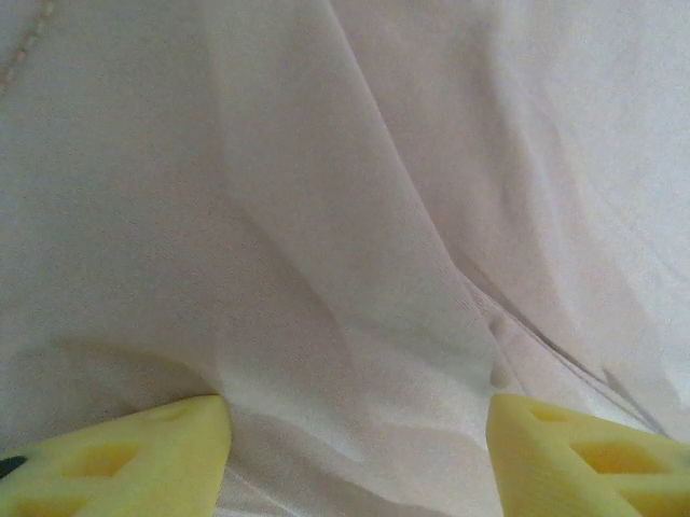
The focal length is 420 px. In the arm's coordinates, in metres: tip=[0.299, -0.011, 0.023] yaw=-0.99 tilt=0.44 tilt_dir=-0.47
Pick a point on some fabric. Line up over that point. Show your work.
Fabric: at (353, 218)
Going straight down, the gripper lands at: (338, 392)
Error right in the image ~ 0.003 m
Error up in the image ~ 0.043 m
Image right, in the arm's axes = (cos(yaw), sin(yaw)) = (cos(-0.99), sin(-0.99)) = (0.549, -0.836)
Image up, in the arm's axes = (-sin(yaw), cos(yaw)) = (0.836, 0.549)
Move = error right * image right + error up * image up = 0.003 * (0.549, -0.836) + 0.043 * (0.836, 0.549) = (0.038, 0.021) m
New position = tip + move = (0.299, -0.011) + (0.038, 0.021) = (0.337, 0.010) m
Distance to move = sqrt(0.038**2 + 0.021**2) = 0.043 m
Lined up before the move (within 0.02 m)? 0.043 >= 0.02, so no
